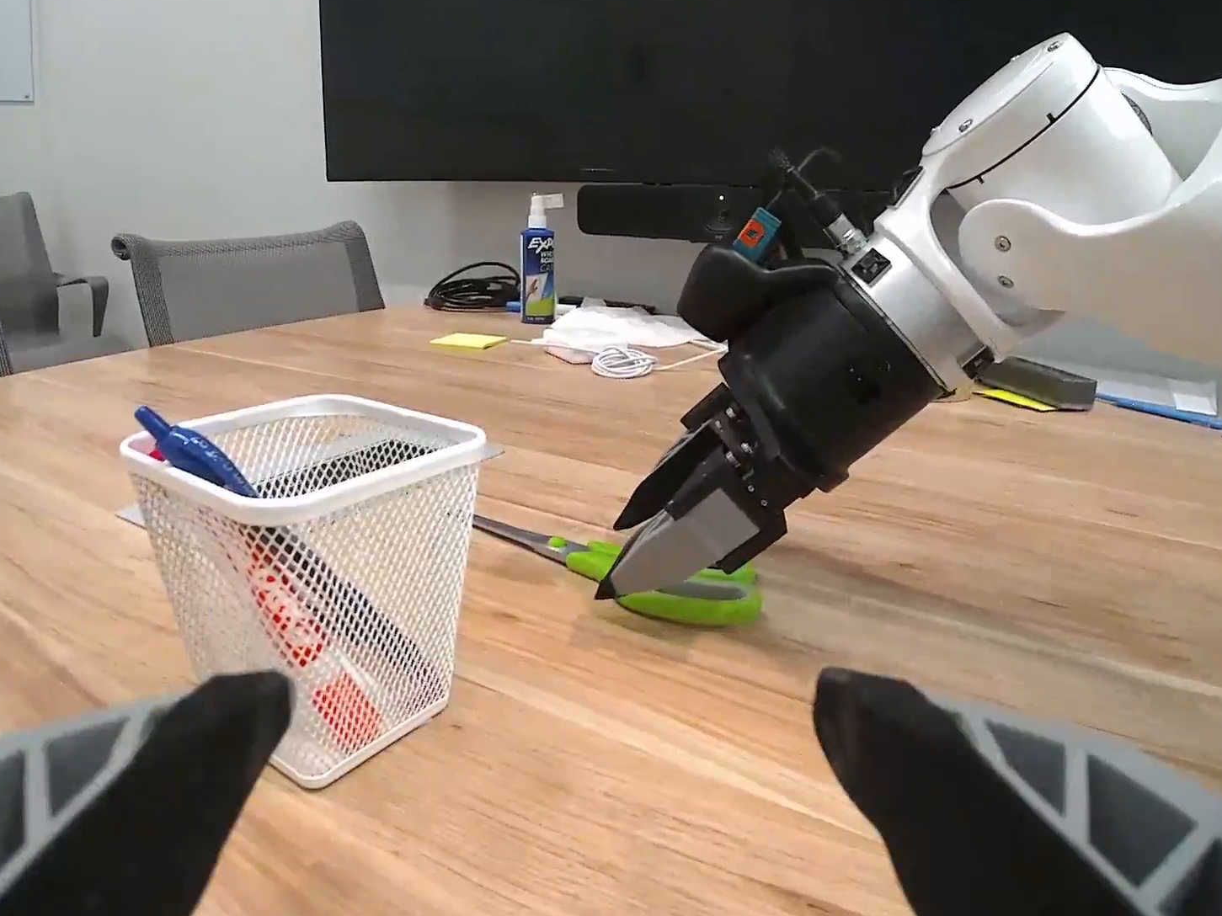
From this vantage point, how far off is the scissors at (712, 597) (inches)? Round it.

15 in

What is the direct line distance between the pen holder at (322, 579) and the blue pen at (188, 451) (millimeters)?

56 mm

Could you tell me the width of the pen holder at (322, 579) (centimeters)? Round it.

11 cm

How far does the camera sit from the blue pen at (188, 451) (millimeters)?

239 mm

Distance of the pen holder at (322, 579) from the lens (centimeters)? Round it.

24 cm

